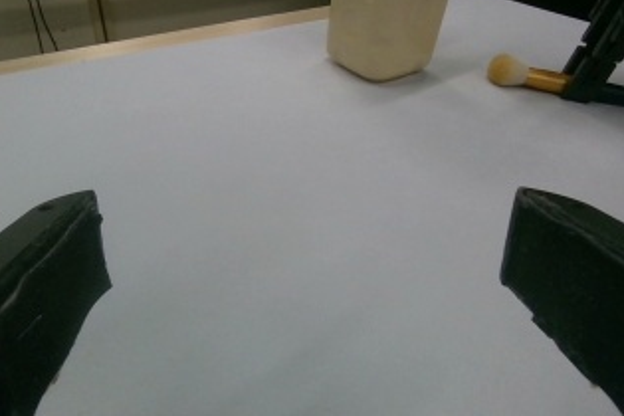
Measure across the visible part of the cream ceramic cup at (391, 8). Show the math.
Real size ≈ 9.8 cm
Edge pixels: (330, 0), (442, 16)
Size in the image = √((442 - 330)² + (16 - 0)²) = 113 px
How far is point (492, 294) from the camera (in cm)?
20.9
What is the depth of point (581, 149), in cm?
31.4
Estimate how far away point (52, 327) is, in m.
0.073
